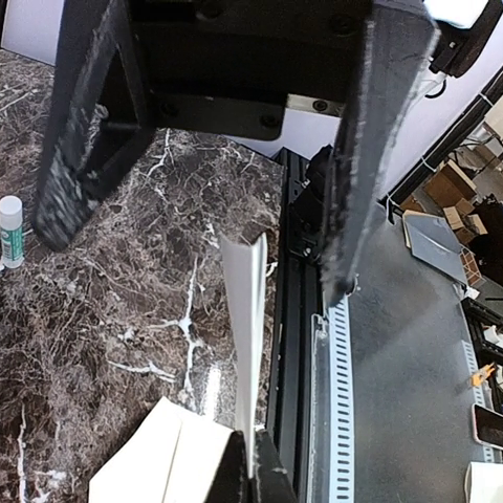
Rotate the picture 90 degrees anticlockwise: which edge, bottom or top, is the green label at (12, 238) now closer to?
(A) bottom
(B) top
A
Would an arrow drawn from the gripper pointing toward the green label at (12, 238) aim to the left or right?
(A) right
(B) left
B
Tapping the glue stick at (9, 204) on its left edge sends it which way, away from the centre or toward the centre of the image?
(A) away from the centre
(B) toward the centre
B
